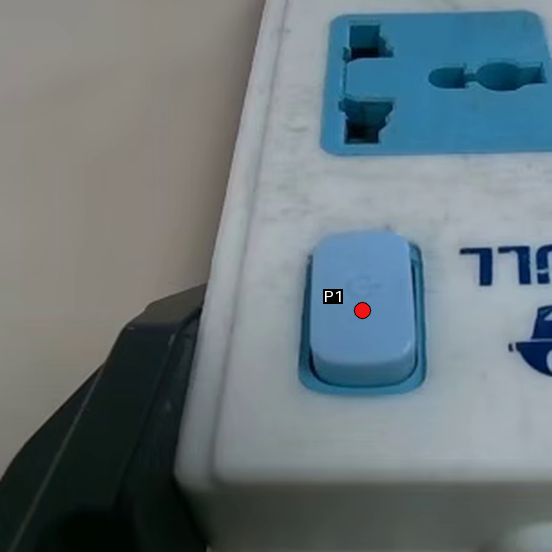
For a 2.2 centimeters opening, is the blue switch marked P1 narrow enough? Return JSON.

{"result": true}

